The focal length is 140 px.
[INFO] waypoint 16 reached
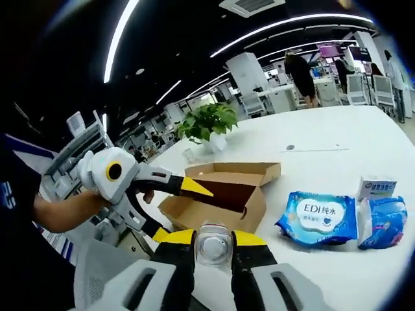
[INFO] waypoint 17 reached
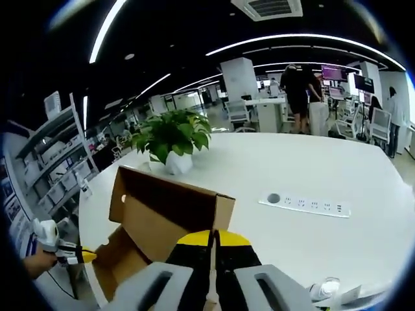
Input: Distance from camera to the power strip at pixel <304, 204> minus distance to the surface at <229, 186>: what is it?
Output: -165 millimeters
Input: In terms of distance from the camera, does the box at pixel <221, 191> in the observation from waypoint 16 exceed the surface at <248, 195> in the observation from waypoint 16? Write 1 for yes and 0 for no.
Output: 1
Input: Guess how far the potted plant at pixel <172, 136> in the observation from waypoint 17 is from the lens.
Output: 539 millimeters
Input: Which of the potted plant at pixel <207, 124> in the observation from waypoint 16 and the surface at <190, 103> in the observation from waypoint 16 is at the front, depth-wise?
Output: the potted plant at pixel <207, 124> in the observation from waypoint 16
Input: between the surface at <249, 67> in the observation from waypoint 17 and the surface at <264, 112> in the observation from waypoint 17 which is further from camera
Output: the surface at <249, 67> in the observation from waypoint 17
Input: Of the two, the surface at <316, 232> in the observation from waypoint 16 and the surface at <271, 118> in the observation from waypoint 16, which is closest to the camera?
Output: the surface at <316, 232> in the observation from waypoint 16
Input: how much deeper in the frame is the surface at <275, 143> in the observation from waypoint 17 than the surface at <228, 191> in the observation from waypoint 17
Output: 246 millimeters
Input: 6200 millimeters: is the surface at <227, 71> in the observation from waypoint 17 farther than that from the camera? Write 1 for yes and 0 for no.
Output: 0
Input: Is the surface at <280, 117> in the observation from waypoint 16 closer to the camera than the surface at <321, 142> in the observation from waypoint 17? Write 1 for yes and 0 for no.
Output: 0
